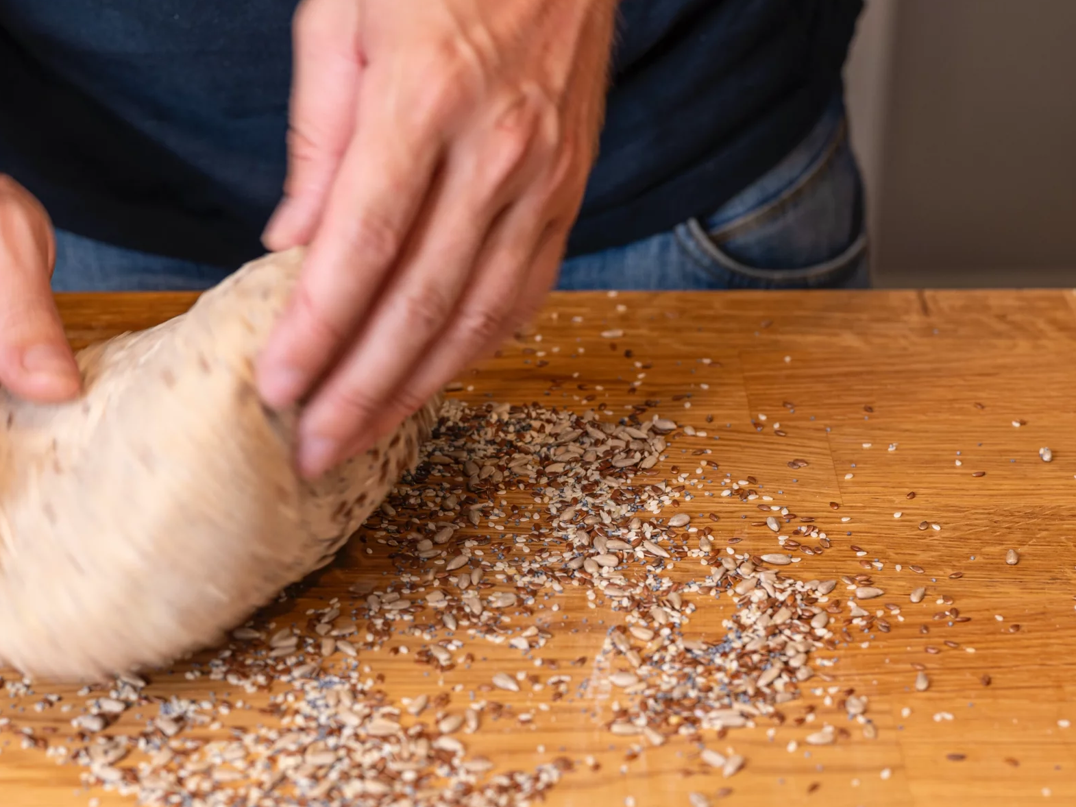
**Question:** Which of the bread dough and the blue jeans is at the greater distance from the camera?
**Answer:** the blue jeans

**Question:** The blue jeans at x=693, y=252 from the bread dough at x=147, y=496, distance, in cm?
**Answer:** 37.3 cm

